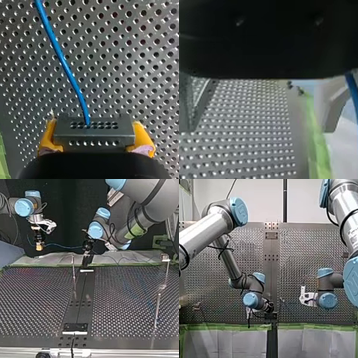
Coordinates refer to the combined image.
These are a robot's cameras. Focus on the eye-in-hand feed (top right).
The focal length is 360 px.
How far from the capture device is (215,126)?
49.0 cm

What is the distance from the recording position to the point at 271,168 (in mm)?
471

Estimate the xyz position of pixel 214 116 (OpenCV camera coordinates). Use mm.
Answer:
(-78, 39, 519)

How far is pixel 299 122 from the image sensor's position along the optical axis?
0.68 metres

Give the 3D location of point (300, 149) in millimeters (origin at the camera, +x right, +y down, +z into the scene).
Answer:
(49, 95, 573)

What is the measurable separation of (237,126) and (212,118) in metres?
0.04

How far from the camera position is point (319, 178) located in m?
0.52

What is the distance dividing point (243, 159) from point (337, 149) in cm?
25.8

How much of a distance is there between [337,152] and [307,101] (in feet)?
0.62

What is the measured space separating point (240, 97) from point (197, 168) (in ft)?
0.87

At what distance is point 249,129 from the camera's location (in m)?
0.54

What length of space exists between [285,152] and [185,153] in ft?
0.60

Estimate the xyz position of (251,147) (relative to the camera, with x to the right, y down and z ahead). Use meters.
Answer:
(-0.023, 0.079, 0.494)

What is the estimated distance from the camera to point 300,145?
0.59 meters

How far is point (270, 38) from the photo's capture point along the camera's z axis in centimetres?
8.4

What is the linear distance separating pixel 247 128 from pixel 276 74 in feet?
1.49

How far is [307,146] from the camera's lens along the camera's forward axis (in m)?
0.60

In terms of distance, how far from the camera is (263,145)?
520mm
